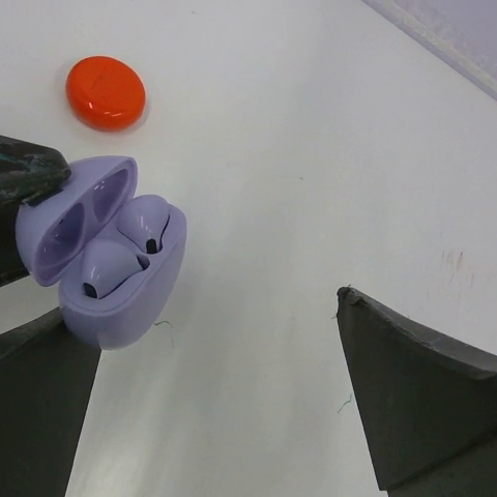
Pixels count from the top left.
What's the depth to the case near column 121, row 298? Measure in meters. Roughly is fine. 0.10 meters
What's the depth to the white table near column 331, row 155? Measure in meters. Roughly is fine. 0.33 meters
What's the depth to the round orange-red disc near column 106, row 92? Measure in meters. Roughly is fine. 0.25 meters
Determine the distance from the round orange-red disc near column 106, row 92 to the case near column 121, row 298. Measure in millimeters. 190 millimeters
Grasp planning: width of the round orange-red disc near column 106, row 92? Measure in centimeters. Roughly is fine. 5 centimeters
